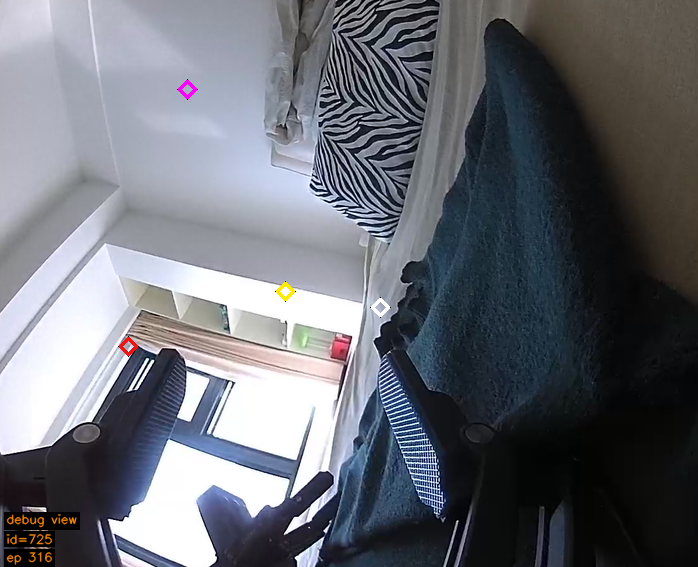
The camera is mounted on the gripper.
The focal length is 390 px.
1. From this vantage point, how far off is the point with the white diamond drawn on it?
I'd estimate 2.3 ft.
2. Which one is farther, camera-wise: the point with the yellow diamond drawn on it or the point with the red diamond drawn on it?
That's the point with the red diamond drawn on it.
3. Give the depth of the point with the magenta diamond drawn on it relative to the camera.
Roughly 6.3 ft.
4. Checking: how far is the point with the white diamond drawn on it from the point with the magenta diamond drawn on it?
I get 6.4 ft.
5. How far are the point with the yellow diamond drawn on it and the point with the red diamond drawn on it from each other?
They're about 5.1 ft apart.
